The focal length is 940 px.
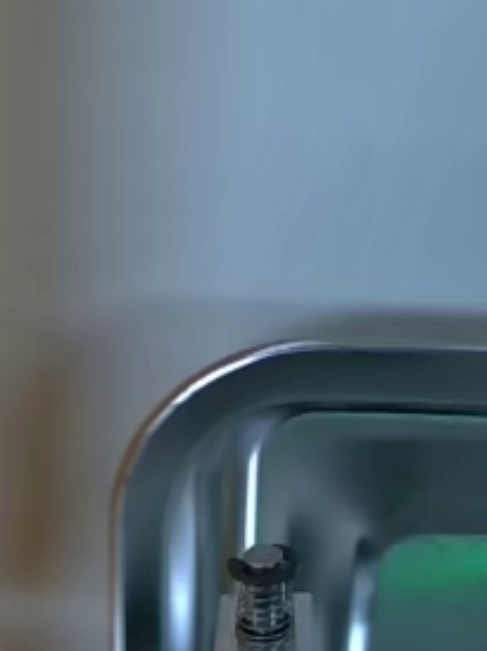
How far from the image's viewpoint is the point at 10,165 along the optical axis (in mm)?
188

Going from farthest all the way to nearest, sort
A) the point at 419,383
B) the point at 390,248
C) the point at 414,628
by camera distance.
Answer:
1. the point at 414,628
2. the point at 390,248
3. the point at 419,383

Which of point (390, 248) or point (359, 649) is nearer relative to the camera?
point (390, 248)

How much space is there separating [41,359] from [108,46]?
0.07 meters

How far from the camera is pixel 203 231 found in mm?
192

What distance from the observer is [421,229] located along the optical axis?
19.2 centimetres

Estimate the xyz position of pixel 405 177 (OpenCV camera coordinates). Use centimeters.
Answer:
(3.3, -3.0, 18.8)

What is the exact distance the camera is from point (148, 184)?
18.9 centimetres

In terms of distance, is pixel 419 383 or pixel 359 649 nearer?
pixel 419 383

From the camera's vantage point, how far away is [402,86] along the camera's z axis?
181mm

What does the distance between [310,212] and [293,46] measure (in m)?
0.03

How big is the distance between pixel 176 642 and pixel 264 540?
34 millimetres

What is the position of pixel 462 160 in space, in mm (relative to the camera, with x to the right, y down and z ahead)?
(44, -34, 186)

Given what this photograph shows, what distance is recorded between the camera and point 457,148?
0.608 ft

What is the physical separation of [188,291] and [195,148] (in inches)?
1.19

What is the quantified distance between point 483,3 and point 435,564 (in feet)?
0.41

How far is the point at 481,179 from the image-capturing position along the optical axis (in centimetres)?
18.8

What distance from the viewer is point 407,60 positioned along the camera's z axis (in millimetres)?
179

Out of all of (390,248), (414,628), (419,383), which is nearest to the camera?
(419,383)

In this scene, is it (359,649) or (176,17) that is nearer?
(176,17)

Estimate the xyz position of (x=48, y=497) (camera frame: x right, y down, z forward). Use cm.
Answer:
(-4.4, 3.8, 21.6)

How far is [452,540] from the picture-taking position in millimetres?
218

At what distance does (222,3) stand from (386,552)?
0.13 metres
